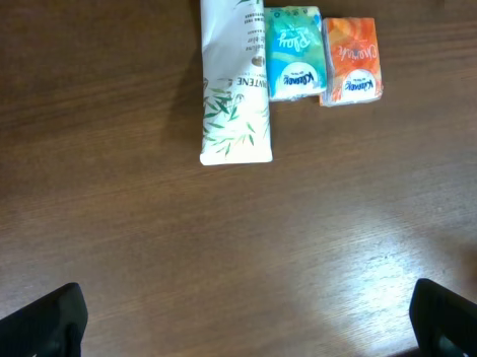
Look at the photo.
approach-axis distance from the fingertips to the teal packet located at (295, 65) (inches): 8.8
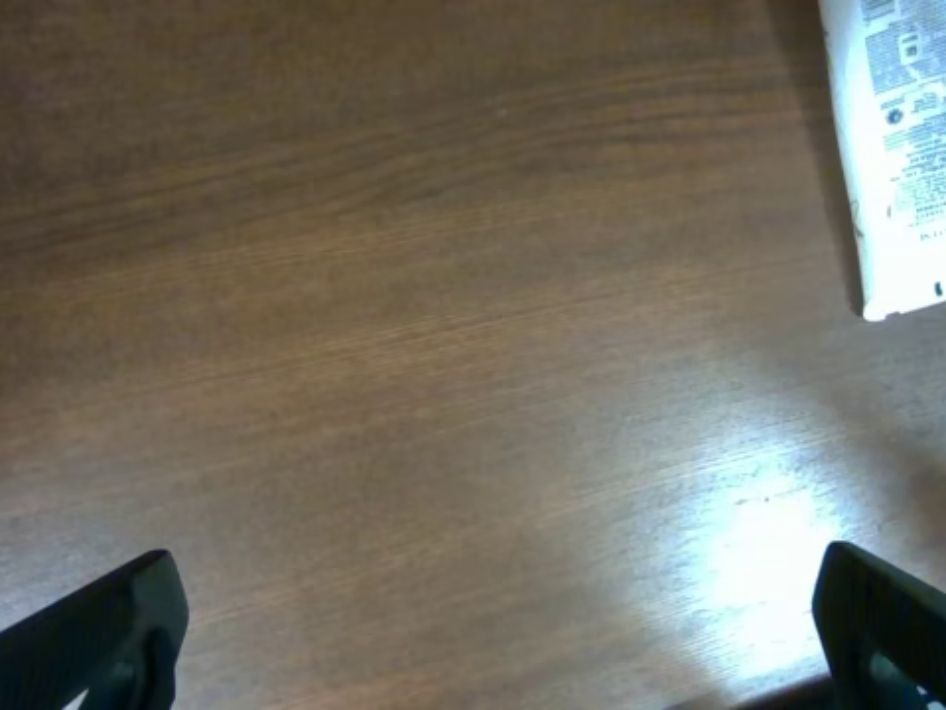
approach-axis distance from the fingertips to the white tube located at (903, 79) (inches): 11.1
